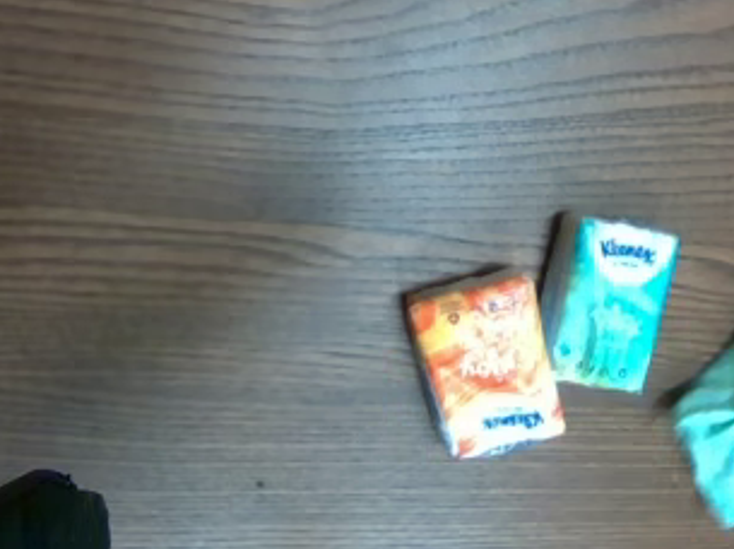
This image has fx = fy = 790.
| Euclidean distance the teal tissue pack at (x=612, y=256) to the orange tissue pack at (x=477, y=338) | 6.8 cm |
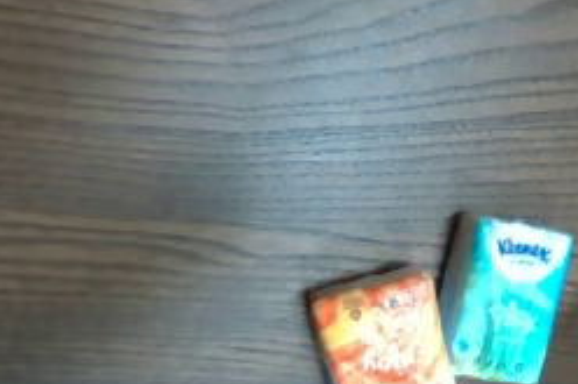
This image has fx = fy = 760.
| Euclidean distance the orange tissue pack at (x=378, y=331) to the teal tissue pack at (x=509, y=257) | 6.7 cm |
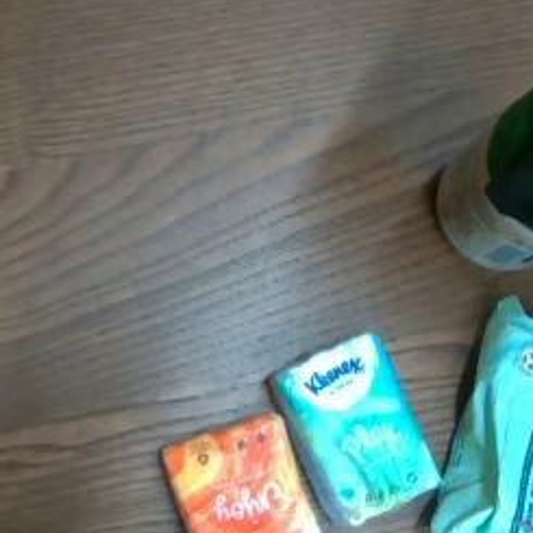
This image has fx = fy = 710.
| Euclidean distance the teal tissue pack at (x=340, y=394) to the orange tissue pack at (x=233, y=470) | 5.6 cm |
